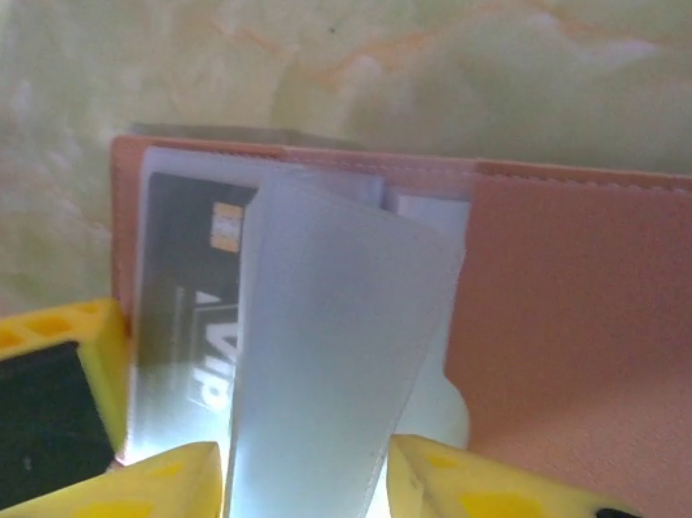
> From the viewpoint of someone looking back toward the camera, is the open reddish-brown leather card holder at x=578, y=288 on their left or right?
left
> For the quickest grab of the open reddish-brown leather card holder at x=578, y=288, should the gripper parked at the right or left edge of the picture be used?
right
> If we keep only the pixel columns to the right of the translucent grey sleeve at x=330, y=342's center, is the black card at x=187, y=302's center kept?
no
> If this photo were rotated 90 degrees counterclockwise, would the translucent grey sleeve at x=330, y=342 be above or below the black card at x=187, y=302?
above
